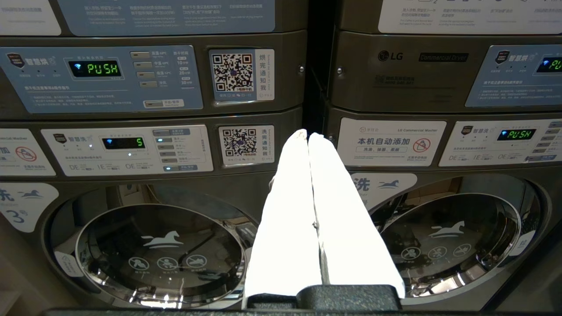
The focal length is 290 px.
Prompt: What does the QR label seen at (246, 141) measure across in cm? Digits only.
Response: 10.0

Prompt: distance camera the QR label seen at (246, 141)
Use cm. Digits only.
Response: 54.7

